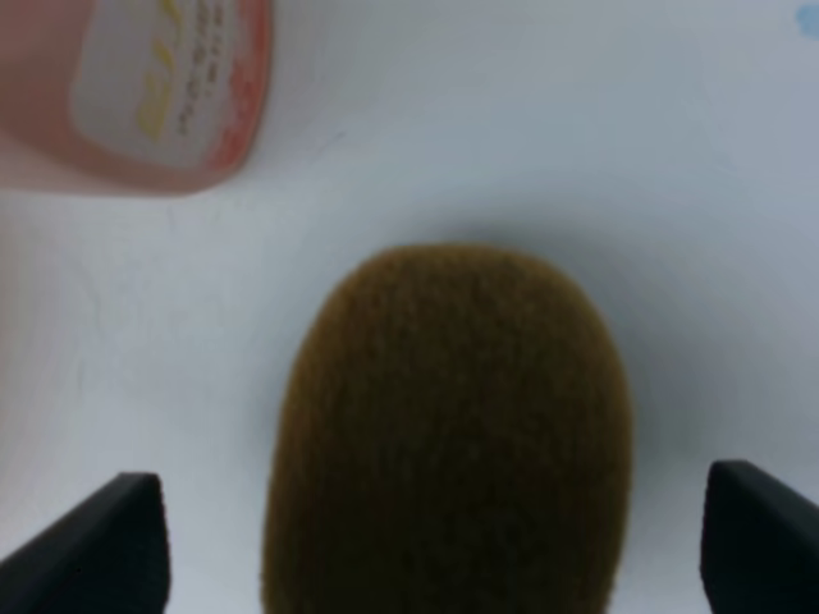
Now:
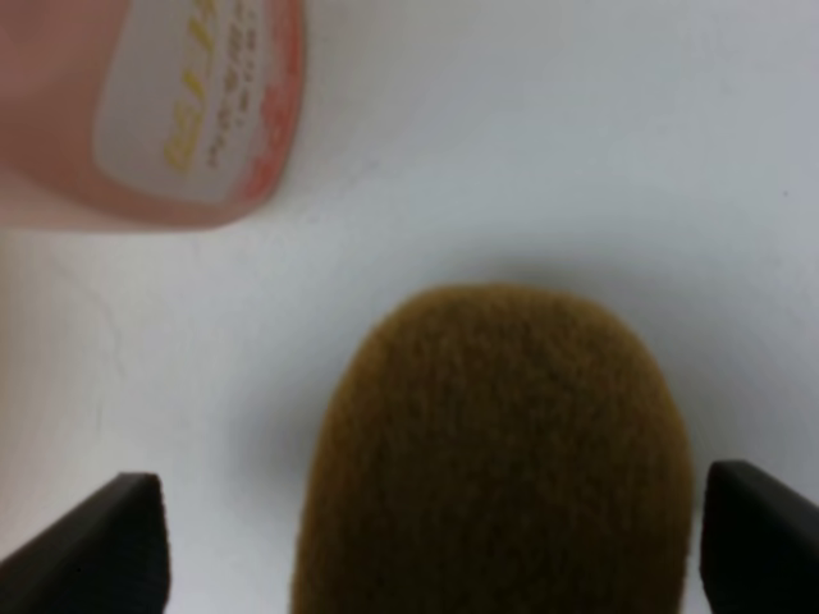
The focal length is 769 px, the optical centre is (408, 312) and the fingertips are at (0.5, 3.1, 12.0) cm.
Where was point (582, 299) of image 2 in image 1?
[533, 257]
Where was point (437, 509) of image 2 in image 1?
[393, 442]
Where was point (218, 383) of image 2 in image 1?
[194, 348]
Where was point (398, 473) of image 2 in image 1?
[359, 416]
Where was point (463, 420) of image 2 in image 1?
[416, 361]
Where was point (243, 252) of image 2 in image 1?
[216, 219]
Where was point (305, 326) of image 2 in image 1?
[276, 290]
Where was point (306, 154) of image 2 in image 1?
[275, 126]
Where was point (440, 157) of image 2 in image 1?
[403, 128]
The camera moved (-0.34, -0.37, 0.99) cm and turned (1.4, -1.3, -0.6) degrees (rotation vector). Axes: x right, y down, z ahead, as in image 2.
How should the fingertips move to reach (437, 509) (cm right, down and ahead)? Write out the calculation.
Match in image 1: (393, 442)
Lens distortion: small
With the camera's turn undone = (393, 442) rotated by (-1.4, 1.3, 0.6) degrees = (409, 461)
Shift in y = 461 - 509 = -48 px
Pixels from centre = 461 - 312 = 149 px
Depth = (focal length * move down - pixels from centre * move ahead) / shift = (769 * (-0.37) - 149 * 0.99) / (-48) = (-284.53 - 147.51) / (-48) = -432.04 / (-48) = 9.0 cm
Right of the camera = (x - centre x) * depth / focal length = (437 - 408) * 9.0 / 769 = 0.3 cm
Down from the camera = (y - centre y) * depth / focal length = (509 - 312) * 9.0 / 769 = 2.3 cm
From the fingertips = (right, down, depth) - fingertips = (0.3, 2.3, 9.0) - (0.5, 3.1, 12.0) = (-0.2, -0.8, -3.0) cm
Would the fingertips close on that exact spot? no
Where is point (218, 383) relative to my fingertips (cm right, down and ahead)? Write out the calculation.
Match in image 1: (194, 348)
Lens distortion: small, but the parallax is too slight for a reliable depth
Depth ~ 15.2 cm
Right of the camera = (x - centre x) * depth / focal length = (218 - 408) * 15.2 / 769 = -3.8 cm
Down from the camera = (y - centre y) * depth / focal length = (383 - 312) * 15.2 / 769 = 1.4 cm
From the fingertips = (right, down, depth) - fingertips = (-3.8, 1.4, 15.2) - (0.5, 3.1, 12.0) = (-4.3, -1.7, 3.2) cm
Would the fingertips close on that exact spot? no
